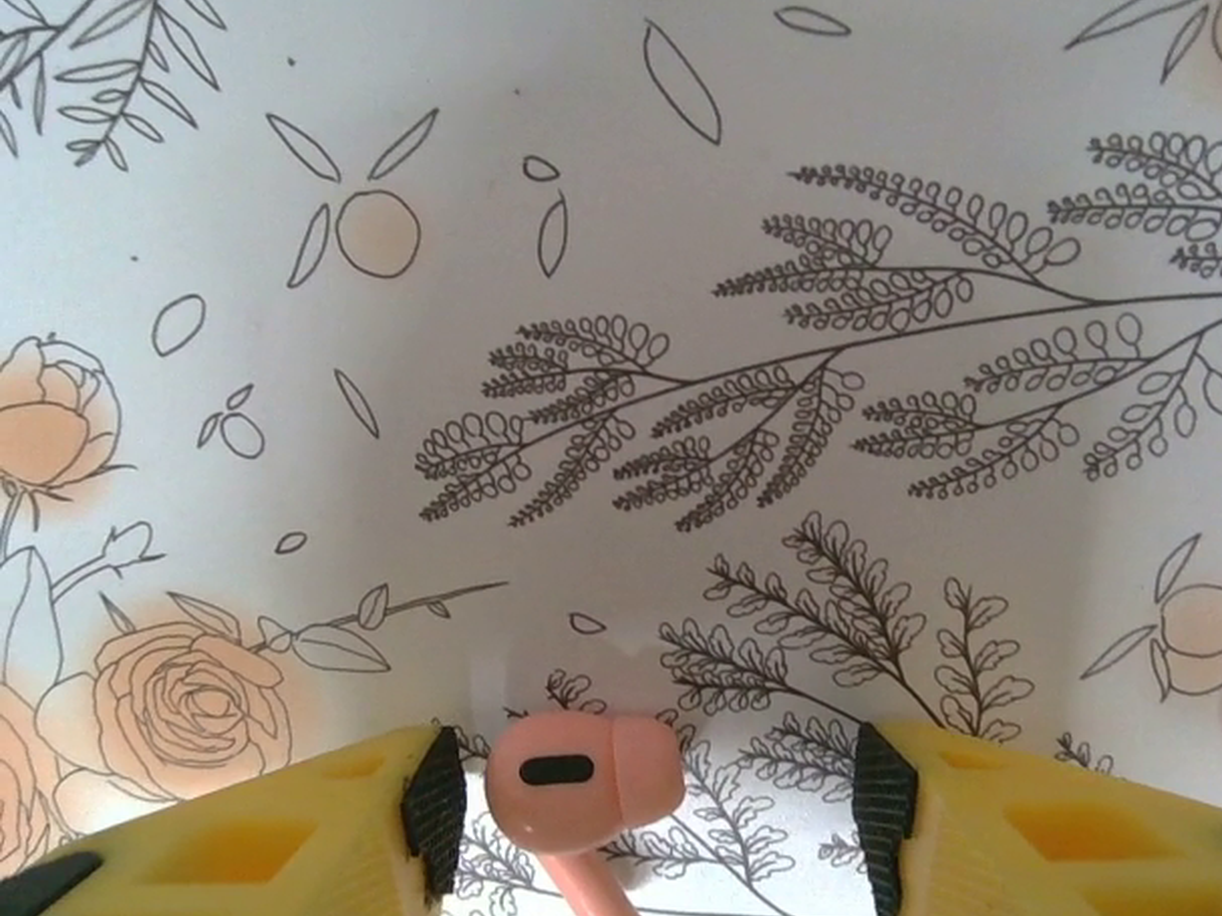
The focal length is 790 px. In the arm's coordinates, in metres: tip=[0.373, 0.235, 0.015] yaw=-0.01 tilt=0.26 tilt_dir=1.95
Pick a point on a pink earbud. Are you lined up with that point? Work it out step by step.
Pink earbud: at (574, 778)
Where the gripper would land: (660, 760)
Error right in the image ≈ -0.008 m
Error up in the image ≈ 0.005 m, ignoring height (the point only appears below the landing spot because of the viewpoint)
Image right, in the arm's axes = (cos(yaw), sin(yaw)) = (cos(-0.01), sin(-0.01)) = (1.000, -0.010)
Image up, in the arm's axes = (-sin(yaw), cos(yaw)) = (0.010, 1.000)
Move = error right × image right + error up × image up = -0.008 × (1.000, -0.010) + 0.005 × (0.010, 1.000) = (-0.008, 0.005) m
New position = tip + move = (0.373, 0.235) + (-0.008, 0.005) = (0.365, 0.240) m
Distance to move = √((-0.008)² + 0.005²) = 0.009 m
Lined up (within 0.02 m)? 0.009 < 0.02, so yes
